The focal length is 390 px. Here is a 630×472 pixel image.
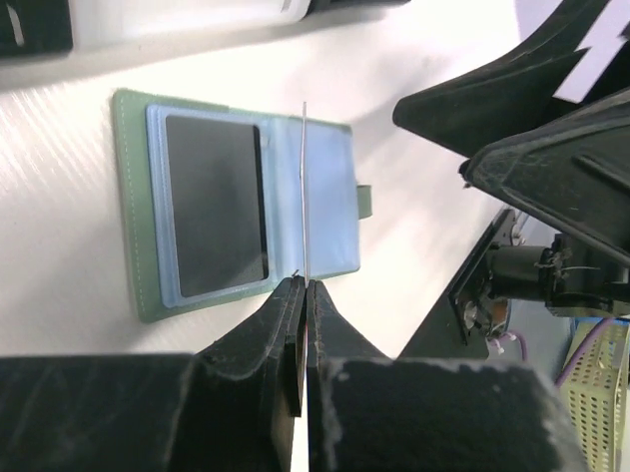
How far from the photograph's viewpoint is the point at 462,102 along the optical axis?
8.11 inches

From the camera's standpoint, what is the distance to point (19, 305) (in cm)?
14.6

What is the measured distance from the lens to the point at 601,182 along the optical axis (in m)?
0.134

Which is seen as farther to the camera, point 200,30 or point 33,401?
point 200,30

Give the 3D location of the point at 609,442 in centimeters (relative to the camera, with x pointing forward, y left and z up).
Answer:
(63.9, -49.5, -34.7)

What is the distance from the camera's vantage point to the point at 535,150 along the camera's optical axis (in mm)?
127

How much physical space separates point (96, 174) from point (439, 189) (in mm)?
301

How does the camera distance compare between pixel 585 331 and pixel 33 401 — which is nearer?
pixel 33 401

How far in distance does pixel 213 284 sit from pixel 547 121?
20.3 centimetres

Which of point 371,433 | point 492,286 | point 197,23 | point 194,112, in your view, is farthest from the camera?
point 492,286

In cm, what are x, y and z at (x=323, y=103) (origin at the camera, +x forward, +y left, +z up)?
(26.2, -0.6, 8.9)

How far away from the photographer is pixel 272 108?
23.1 centimetres

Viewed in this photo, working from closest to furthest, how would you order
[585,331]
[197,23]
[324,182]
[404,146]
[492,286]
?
1. [197,23]
2. [324,182]
3. [404,146]
4. [492,286]
5. [585,331]

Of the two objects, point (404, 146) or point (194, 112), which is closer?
point (194, 112)

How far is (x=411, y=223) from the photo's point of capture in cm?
34.2

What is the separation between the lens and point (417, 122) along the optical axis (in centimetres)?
20.8

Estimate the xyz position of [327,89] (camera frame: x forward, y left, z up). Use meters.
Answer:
(0.265, -0.009, 0.099)

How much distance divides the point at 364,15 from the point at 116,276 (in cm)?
25.3

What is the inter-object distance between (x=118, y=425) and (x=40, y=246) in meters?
0.152

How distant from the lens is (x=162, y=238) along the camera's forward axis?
0.183m

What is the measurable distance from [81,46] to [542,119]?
224mm

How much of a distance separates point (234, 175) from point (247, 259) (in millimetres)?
46

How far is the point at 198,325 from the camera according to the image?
0.198 meters
